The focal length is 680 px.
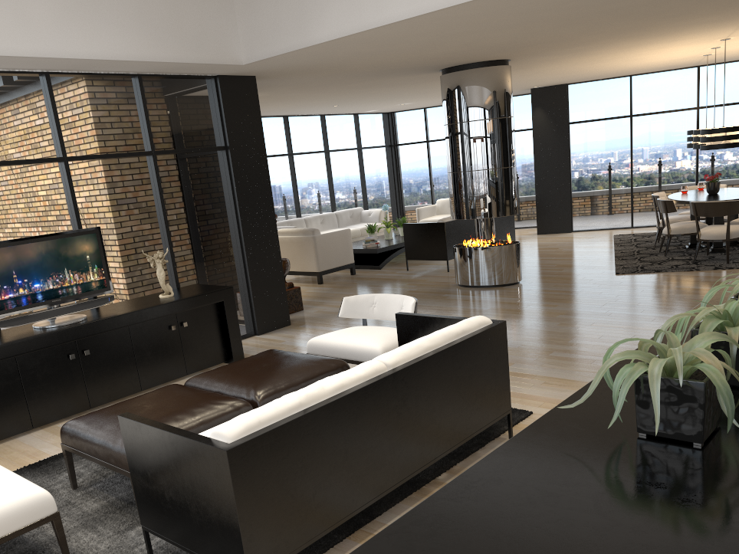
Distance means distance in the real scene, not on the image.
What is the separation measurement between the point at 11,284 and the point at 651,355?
16.4ft

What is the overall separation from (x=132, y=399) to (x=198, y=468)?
1676 mm

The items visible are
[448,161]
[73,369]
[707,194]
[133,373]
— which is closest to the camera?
[73,369]

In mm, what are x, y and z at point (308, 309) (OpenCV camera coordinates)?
(-779, 415, 8666)

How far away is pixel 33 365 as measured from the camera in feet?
16.8

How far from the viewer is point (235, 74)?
283 inches

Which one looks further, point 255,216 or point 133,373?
point 255,216

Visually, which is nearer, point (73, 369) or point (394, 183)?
point (73, 369)

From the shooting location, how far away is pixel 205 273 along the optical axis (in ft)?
23.3

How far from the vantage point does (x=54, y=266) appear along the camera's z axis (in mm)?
5458

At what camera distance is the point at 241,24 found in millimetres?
6517

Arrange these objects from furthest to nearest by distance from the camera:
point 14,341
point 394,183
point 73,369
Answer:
1. point 394,183
2. point 73,369
3. point 14,341

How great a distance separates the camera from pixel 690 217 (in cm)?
990

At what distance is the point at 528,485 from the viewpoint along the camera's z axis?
1.32 metres

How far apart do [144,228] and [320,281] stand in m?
4.12

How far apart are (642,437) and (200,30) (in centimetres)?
581

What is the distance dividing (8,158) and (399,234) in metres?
8.06

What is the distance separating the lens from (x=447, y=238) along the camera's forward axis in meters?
10.2

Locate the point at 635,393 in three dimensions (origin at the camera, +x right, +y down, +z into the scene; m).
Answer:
(0.59, 0.26, 1.47)

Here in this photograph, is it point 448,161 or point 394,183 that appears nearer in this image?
point 448,161

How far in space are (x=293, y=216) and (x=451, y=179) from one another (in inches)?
203

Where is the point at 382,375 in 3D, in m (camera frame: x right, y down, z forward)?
(0.06, 0.46, 3.18)

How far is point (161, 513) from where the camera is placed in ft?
9.65
